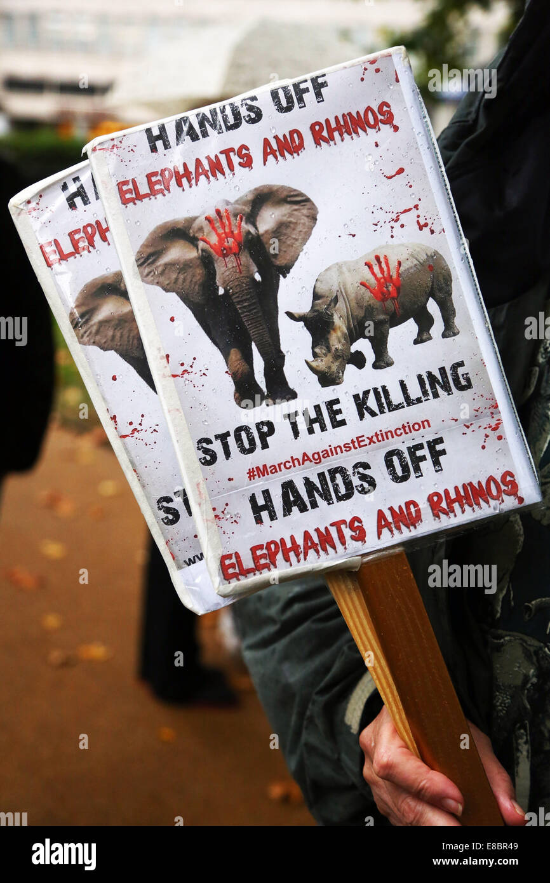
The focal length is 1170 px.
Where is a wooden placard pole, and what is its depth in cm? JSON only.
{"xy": [412, 674], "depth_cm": 101.4}
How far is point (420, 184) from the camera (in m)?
1.00
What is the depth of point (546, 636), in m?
1.07
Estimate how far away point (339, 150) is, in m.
0.99
